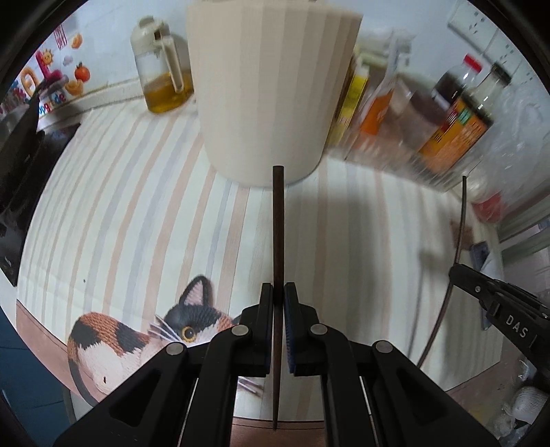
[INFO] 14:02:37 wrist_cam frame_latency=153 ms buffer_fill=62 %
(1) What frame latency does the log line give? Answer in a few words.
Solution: 153 ms
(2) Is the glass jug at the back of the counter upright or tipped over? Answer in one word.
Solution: Upright
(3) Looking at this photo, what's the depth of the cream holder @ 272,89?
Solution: around 12.5 centimeters
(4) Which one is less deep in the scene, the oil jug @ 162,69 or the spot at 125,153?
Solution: the oil jug @ 162,69
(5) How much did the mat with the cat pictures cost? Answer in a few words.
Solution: Can't tell from the photo.
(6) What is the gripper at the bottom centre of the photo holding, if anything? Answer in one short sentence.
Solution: It is holding a thin, dark stick.
